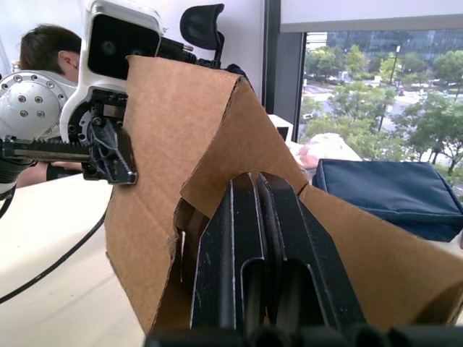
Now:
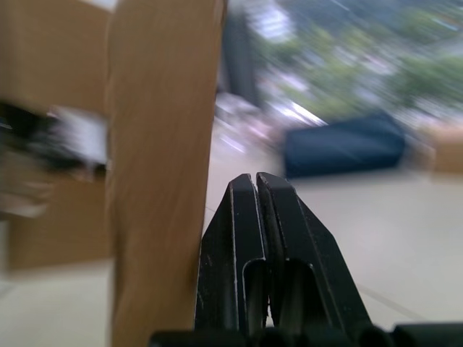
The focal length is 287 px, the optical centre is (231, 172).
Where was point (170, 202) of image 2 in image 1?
moved
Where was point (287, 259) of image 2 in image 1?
on the gripper
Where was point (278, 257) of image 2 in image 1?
on the gripper
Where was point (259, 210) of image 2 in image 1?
on the gripper
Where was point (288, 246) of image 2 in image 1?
on the gripper
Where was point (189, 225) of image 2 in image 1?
moved
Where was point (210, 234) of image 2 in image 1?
on the gripper
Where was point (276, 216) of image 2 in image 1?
on the gripper
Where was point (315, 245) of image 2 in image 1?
on the gripper
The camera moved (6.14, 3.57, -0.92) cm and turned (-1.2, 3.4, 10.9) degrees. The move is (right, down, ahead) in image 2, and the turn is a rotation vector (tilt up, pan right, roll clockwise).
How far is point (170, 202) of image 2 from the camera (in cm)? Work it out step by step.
Same point in image 1: it moved, so can't triangulate
Depth by eye ≈ 7.4 cm
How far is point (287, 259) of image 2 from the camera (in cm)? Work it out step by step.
Same point in image 1: it moves with the camera, so can't triangulate
Depth by eye ≈ 6.0 cm
